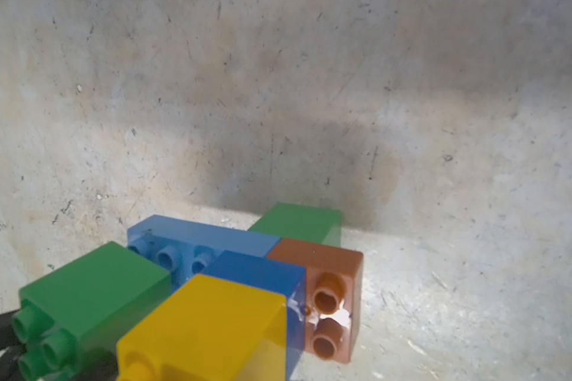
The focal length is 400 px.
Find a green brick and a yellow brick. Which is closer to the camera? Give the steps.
Green brick: at (90, 299), depth ≈ 11.7 cm
Yellow brick: at (208, 344), depth ≈ 9.2 cm
Comparison: 9.2 < 11.7
Closer to the camera: yellow brick
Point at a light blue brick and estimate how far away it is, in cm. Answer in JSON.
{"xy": [176, 243], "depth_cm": 14.2}
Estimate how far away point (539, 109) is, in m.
0.144
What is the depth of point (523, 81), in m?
0.144
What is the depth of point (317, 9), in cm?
17.1
